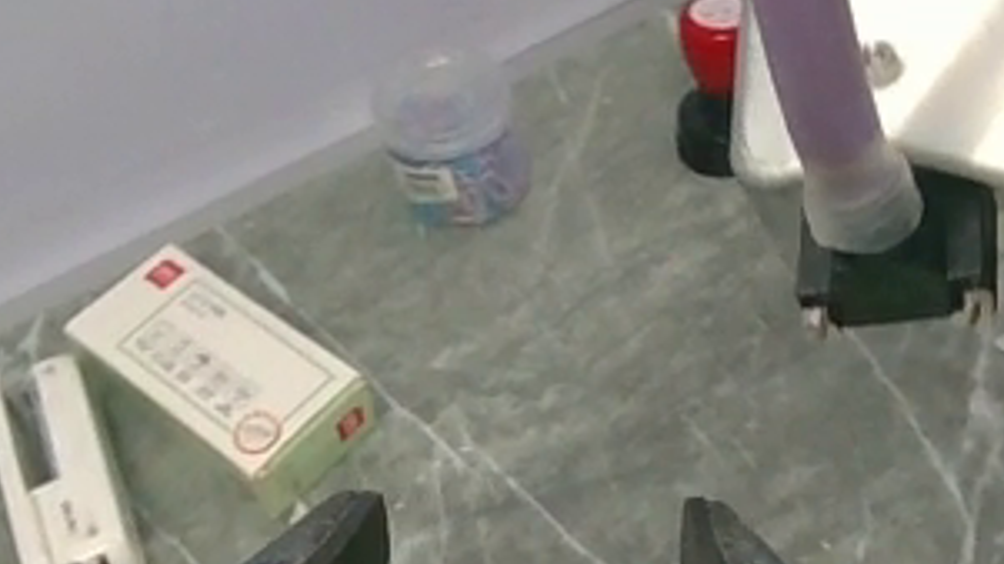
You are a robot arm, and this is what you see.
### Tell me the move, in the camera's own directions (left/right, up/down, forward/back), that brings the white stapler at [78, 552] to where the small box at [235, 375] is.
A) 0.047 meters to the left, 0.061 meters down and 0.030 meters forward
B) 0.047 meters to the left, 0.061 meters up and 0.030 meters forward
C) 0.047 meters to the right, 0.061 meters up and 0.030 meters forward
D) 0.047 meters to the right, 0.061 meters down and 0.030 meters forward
C) 0.047 meters to the right, 0.061 meters up and 0.030 meters forward

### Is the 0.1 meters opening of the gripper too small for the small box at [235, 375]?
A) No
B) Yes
A) No

